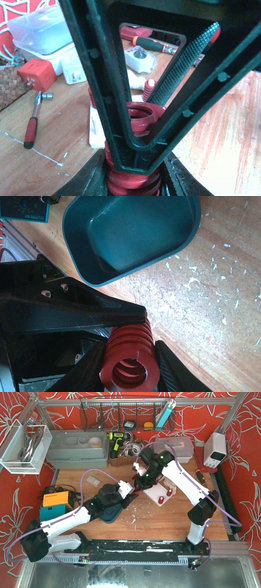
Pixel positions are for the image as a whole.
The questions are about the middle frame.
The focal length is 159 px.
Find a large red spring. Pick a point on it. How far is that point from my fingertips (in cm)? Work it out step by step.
Where the fingertips would meet: at (130, 348), depth ~ 9.6 cm
Large red spring: at (129, 357), depth ~ 7.5 cm
Ahead = object depth - fingertip depth = 7.5 - 9.6 = -2.1 cm
Right of the fingertips ~ -0.1 cm
Down from the fingertips ~ -0.3 cm
Distance = sqrt(ahead**2 + right**2 + down**2) = sqrt((-2.1)**2 + (-0.1)**2 + (-0.3)**2) = 2.1 cm
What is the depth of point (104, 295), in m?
0.120
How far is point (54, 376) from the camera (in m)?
0.094
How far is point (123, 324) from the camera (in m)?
0.093
